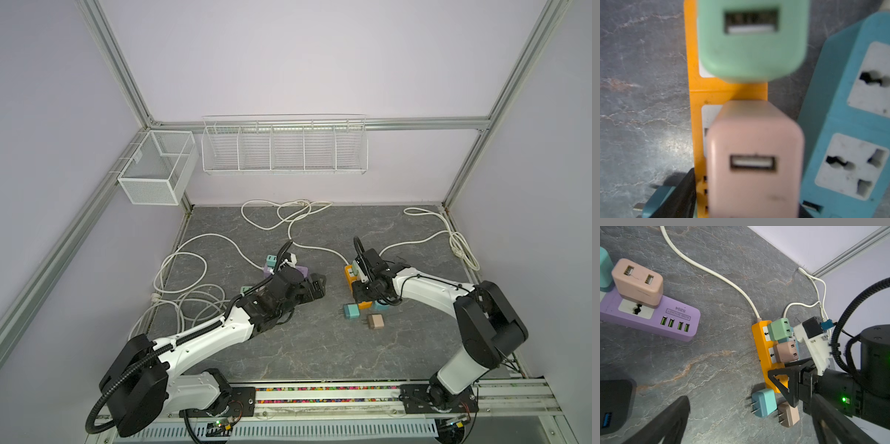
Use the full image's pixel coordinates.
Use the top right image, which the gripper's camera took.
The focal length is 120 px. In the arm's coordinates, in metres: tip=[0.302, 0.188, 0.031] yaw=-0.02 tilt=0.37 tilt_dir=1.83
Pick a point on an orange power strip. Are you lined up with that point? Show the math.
Orange power strip: pixel (730, 92)
Where the gripper would land: (732, 160)
Gap right in the image ≈ 0.002 m
Gap up in the image ≈ 0.059 m
Image right, in the arm's axes = (cos(yaw), sin(yaw)) = (cos(-0.02), sin(-0.02)) = (1.000, -0.020)
Image up, in the arm's axes = (-sin(yaw), cos(yaw)) = (0.020, 1.000)
Move = gap right × image right + gap up × image up = 0.002 × (1.000, -0.020) + 0.059 × (0.020, 1.000) = (0.003, 0.059) m
Goal = tip + move = (0.302, 0.188) + (0.003, 0.059) = (0.305, 0.247) m
Distance to move = √(0.003² + 0.059²) = 0.059 m
Lined up (within 0.02 m)? 0.059 ≥ 0.02, so no
